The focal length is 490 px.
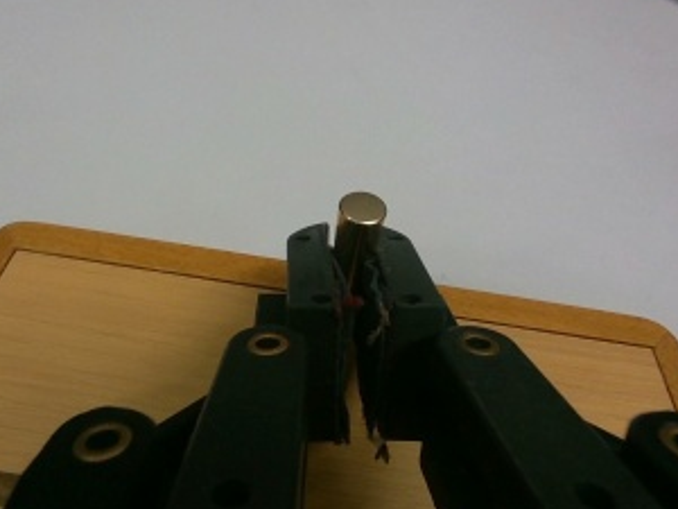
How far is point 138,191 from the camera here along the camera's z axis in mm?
163

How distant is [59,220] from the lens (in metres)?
0.149

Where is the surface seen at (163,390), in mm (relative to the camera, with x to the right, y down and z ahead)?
(-37, 29, 101)

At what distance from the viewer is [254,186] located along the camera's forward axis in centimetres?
17.3

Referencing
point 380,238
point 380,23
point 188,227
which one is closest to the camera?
point 380,238

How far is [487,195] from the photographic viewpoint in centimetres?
19.1

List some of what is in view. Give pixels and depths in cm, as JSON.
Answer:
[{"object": "small metal cylinder peg", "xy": [360, 220], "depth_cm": 8.5}]

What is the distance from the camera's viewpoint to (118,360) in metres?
0.116

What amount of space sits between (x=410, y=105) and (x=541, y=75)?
8.5 centimetres

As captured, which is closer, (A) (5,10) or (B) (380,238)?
(B) (380,238)

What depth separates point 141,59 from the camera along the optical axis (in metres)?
0.214

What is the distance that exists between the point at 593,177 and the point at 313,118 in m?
0.118

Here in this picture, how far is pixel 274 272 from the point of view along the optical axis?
13.6cm

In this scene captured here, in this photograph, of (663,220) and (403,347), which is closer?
(403,347)

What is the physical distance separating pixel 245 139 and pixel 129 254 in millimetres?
73

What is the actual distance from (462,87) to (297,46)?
0.083 m

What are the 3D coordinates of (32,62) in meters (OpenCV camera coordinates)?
(-0.132, -0.083, 0.200)

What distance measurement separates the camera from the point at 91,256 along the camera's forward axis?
0.135 m
